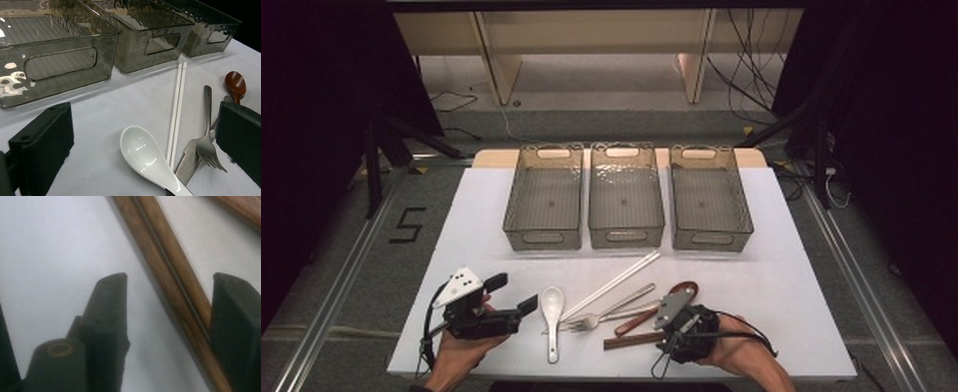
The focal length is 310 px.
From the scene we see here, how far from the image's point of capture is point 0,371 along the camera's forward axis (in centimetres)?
15.6

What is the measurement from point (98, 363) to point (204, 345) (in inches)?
2.44

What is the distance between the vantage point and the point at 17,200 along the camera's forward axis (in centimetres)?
12.8

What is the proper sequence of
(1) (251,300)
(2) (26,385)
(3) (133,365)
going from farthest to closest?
(3) (133,365), (1) (251,300), (2) (26,385)

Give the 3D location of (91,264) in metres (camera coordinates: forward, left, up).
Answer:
(0.127, 0.016, 0.012)

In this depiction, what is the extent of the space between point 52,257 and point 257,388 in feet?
0.290

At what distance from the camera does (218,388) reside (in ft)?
0.406

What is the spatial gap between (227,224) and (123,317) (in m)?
0.073

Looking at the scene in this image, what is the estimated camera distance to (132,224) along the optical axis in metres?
0.128

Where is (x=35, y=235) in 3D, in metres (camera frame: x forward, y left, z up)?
(0.127, 0.038, 0.024)

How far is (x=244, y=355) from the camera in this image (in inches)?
2.99

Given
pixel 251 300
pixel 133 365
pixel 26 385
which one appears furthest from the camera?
pixel 133 365

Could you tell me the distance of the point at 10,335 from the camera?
0.407 feet

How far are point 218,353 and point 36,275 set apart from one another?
7.5 cm

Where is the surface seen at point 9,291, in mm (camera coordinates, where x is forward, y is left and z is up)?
(125, 47, 1)

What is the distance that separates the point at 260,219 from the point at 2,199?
0.343 feet

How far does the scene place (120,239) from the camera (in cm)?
12.8

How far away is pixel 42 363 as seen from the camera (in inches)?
2.57

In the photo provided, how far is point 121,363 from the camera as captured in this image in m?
0.083

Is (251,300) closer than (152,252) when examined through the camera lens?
Yes

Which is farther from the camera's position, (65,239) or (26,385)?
(65,239)

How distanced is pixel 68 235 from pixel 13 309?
36 mm
